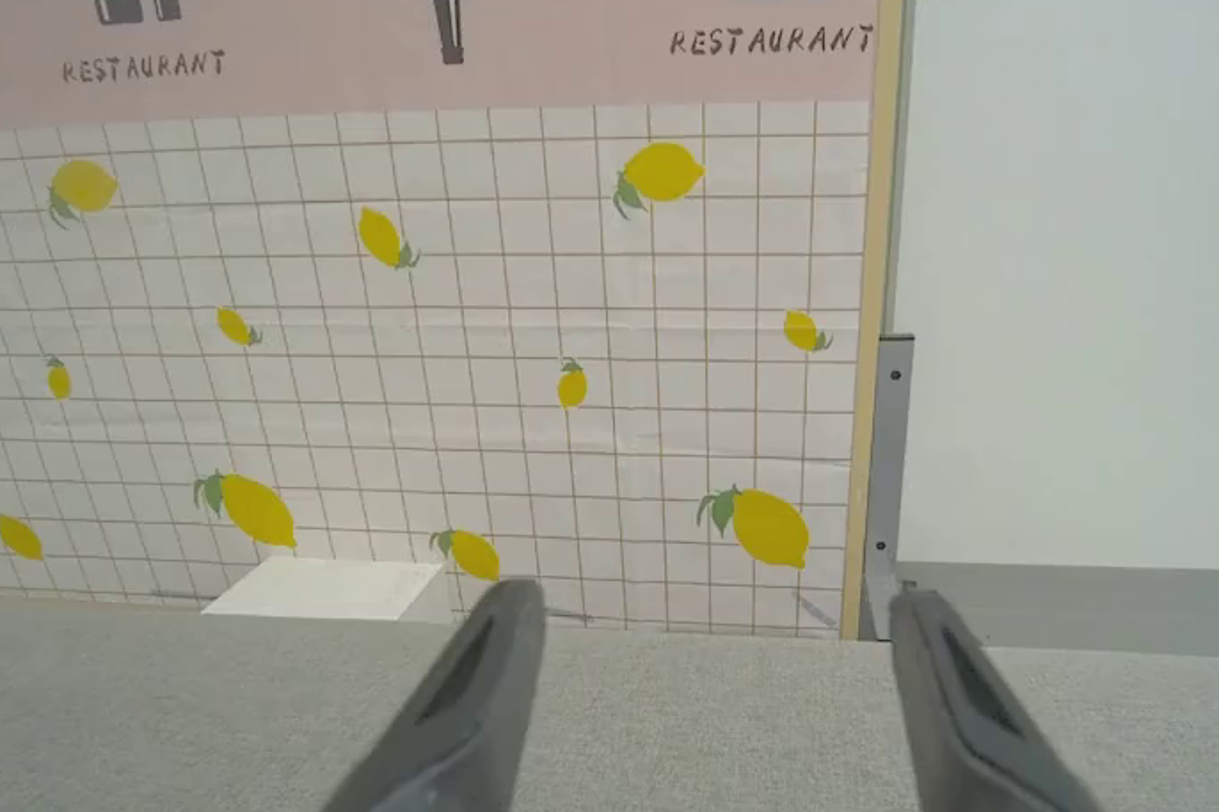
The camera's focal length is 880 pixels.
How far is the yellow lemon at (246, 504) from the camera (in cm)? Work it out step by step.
True span ≈ 12.0 cm
Endpoints: (205, 478), (294, 534)
Apparent span = √((294 - 205)² + (534 - 478)²) = 105 px
Distance = focal length × true span / apparent span = 880 × 12.0 / 105 = 100.6 cm
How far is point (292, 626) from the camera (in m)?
0.478
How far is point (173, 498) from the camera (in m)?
1.037
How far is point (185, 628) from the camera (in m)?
0.474
